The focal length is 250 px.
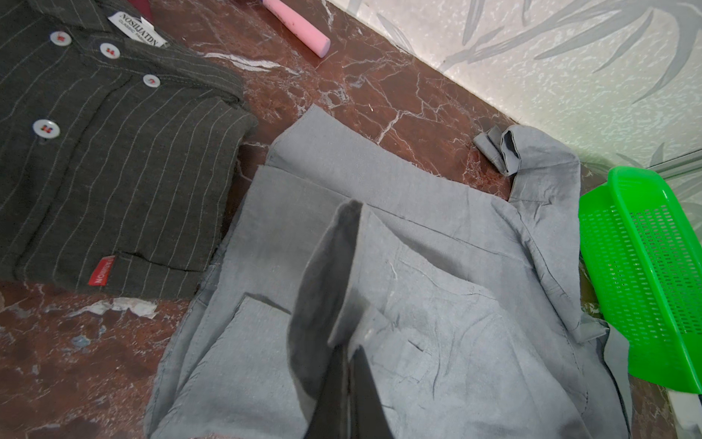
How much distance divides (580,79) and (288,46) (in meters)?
0.554

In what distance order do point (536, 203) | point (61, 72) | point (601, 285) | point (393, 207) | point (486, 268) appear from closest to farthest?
point (61, 72)
point (393, 207)
point (486, 268)
point (536, 203)
point (601, 285)

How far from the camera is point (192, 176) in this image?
0.659 ft

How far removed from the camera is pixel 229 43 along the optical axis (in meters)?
0.314

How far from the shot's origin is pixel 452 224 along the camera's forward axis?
14.92 inches

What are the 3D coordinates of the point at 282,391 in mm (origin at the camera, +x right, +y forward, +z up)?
(-62, 226, -143)

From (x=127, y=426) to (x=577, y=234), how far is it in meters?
0.590

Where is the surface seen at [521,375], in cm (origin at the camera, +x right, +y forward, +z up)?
(21.2, 31.3, -18.1)

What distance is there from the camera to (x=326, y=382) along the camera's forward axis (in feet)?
0.243

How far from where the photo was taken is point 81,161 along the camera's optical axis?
0.575 ft

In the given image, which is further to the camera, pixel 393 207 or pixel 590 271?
pixel 590 271

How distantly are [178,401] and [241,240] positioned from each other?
0.124 m

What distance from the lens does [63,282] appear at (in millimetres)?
165

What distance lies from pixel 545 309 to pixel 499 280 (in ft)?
0.271

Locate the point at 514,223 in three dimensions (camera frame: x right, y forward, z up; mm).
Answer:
(261, 401, -6)

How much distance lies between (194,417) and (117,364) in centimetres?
7.2

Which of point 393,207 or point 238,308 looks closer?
point 238,308

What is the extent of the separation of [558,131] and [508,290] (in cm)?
44.4

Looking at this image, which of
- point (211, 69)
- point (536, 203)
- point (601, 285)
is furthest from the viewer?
point (601, 285)

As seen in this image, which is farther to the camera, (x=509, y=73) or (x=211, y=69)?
(x=509, y=73)

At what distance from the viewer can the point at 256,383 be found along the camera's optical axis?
0.222m

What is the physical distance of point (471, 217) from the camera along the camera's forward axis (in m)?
0.398

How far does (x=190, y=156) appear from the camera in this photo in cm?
20.1
